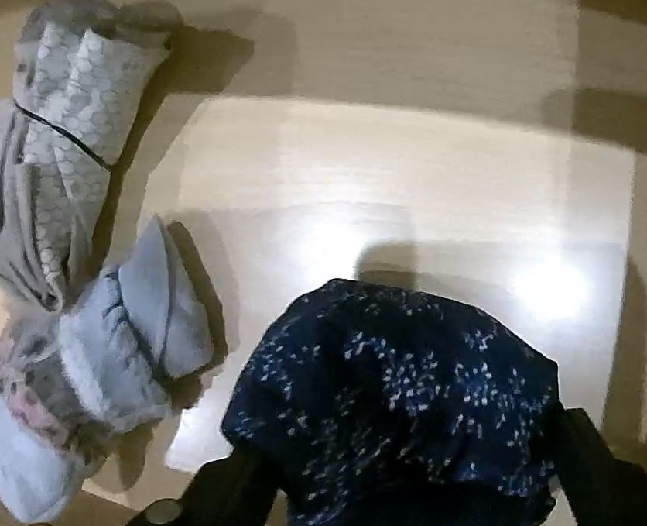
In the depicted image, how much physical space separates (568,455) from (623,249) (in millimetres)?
84

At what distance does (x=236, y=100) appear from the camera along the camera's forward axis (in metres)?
0.162

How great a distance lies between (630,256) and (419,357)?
9.1 cm

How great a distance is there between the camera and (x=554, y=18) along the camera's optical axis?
142 millimetres

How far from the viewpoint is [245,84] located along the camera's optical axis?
0.162m

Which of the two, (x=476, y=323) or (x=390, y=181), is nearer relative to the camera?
(x=476, y=323)

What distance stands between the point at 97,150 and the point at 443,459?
0.151 m

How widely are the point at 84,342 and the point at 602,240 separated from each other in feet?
0.558

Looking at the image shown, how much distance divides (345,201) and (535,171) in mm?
63

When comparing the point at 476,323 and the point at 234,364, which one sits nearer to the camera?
the point at 476,323

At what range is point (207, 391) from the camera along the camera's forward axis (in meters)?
0.160

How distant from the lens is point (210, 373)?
0.160 m

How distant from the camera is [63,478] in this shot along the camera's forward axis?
5.16 inches

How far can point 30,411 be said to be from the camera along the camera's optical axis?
0.409 feet

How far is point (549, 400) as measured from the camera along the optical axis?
0.102 metres

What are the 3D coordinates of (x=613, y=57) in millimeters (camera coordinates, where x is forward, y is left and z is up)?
(138, -101, 78)

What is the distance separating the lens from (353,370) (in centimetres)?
10.2

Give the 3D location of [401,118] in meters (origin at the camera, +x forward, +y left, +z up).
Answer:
(0.151, -0.024, 0.048)

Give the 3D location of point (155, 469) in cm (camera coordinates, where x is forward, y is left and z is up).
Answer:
(16.4, 6.8, -7.7)

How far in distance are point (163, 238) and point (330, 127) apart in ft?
0.217
